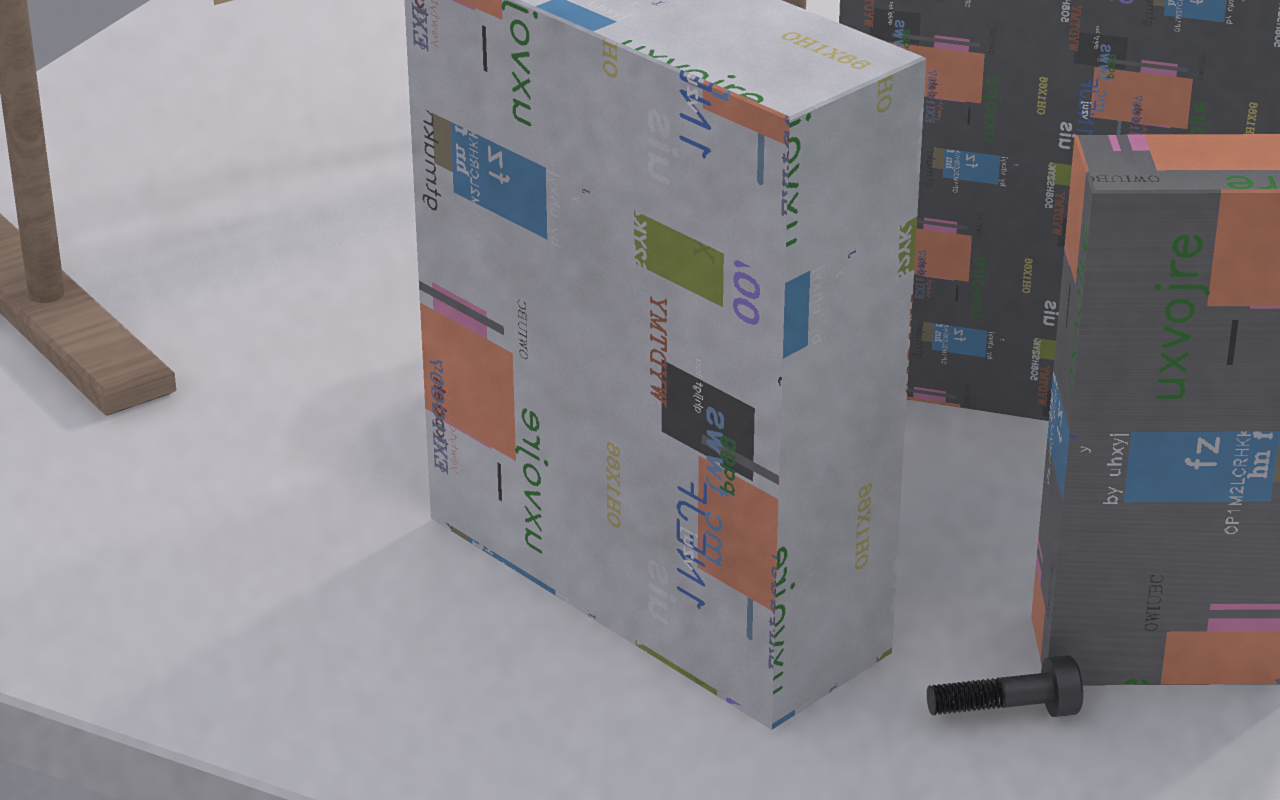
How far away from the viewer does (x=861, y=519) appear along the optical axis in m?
0.87

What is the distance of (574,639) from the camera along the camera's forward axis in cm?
91.8

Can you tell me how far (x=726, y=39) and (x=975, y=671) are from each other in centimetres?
23.3

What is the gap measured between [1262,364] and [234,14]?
26.35 inches

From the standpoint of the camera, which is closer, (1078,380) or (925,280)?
(1078,380)

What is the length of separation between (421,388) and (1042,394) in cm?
23.5

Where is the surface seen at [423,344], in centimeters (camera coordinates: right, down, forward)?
(-7.4, -1.9, 93.8)

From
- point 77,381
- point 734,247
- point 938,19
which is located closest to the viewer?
point 734,247

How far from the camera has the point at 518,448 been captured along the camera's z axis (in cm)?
92.0

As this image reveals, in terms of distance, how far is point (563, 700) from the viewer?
2.920 ft

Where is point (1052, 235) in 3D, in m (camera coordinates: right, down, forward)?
(0.148, -0.059, 0.991)

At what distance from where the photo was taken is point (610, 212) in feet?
2.74

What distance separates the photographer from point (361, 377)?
41.72 inches

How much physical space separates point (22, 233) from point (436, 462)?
0.719 feet

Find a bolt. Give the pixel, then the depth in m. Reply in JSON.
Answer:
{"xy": [1015, 691], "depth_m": 0.873}

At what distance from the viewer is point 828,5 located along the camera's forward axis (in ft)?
4.45

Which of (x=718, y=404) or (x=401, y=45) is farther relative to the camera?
(x=401, y=45)

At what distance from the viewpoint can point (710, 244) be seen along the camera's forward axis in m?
0.81
